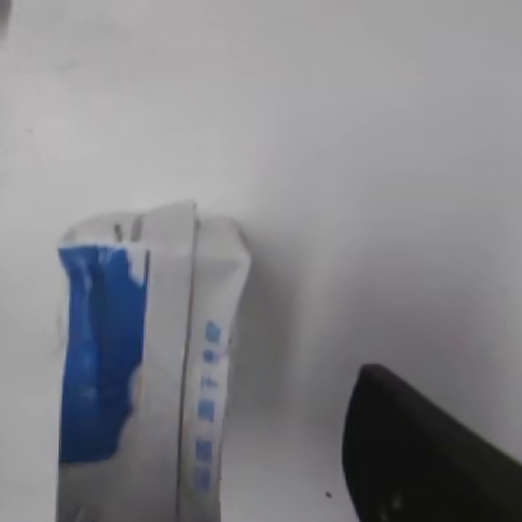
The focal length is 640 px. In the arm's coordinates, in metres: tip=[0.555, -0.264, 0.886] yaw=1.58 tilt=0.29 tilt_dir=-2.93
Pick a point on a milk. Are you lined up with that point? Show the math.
Milk: pixel (145, 393)
Going straight down, the gripper lands at: (169, 417)
Gap right in the picture ≈ -0.004 m
Gap up in the picture ≈ 0.004 m
Picture right, in the arm's axes = (cos(yaw), sin(yaw)) = (cos(1.58), sin(1.58)) = (-0.009, 1.000)
Picture up, in the arm's axes = (-sin(yaw), cos(yaw)) = (-1.000, -0.009)
Move = gap right × picture right + gap up × picture up = -0.004 × (-0.009, 1.000) + 0.004 × (-1.000, -0.009) = (-0.004, -0.004) m
Target = tip + move = (0.555, -0.264) + (-0.004, -0.004) = (0.551, -0.268) m
Distance to move = √((-0.004)² + (-0.004)²) = 0.006 m
Lined up (within 0.02 m)? 0.006 < 0.02, so yes
